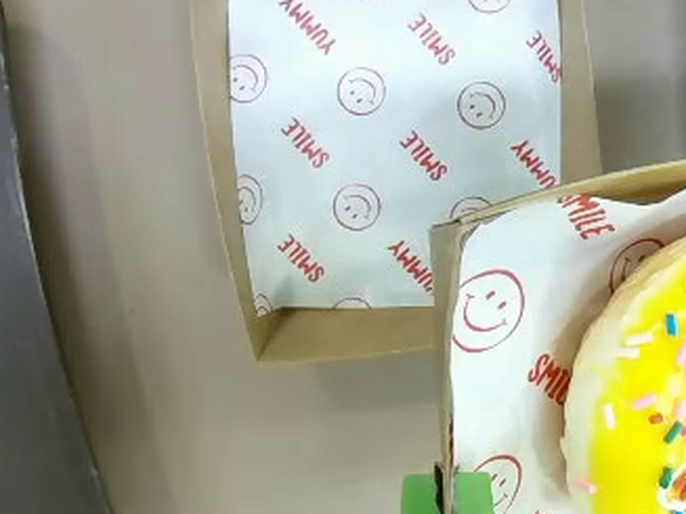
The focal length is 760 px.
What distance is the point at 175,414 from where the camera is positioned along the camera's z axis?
312 mm

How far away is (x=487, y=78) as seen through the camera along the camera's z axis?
27.4 cm

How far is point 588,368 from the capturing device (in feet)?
0.460

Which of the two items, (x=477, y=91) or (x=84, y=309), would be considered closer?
(x=477, y=91)

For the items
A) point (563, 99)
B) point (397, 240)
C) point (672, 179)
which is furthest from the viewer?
point (397, 240)

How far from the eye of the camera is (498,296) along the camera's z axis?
0.137 m

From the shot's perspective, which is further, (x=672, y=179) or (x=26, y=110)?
(x=26, y=110)

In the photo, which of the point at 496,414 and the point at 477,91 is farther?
the point at 477,91

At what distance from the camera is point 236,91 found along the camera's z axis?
0.276 metres

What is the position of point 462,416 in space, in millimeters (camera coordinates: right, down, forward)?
(23, 31, 142)

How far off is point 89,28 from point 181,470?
0.613 feet

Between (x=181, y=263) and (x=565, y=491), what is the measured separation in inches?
7.35

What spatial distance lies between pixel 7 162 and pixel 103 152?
0.139ft

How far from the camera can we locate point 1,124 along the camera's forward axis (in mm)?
285

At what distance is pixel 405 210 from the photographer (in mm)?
287

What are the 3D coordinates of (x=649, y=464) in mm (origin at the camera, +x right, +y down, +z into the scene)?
(62, 43, 143)

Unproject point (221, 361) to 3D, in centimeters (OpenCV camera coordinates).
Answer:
(-5.0, 4.2, 30.6)

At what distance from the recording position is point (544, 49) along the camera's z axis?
26.7 centimetres

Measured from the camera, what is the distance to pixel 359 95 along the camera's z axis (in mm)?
278

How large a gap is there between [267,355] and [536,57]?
0.484 feet

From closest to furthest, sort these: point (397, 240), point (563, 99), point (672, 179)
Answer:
point (672, 179) → point (563, 99) → point (397, 240)

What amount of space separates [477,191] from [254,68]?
0.314ft

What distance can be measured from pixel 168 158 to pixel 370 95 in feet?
0.266
